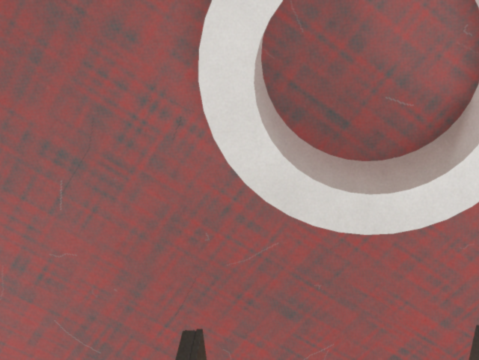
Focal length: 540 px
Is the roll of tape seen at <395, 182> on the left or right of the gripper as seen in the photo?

Right.

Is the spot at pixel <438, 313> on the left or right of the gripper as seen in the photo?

Right.

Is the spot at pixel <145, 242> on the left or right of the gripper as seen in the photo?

Left.

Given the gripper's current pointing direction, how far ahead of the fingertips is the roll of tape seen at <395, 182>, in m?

0.055 meters.

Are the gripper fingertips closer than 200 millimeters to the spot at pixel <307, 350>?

Yes.

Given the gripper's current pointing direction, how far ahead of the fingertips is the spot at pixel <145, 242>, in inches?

3.0 inches.

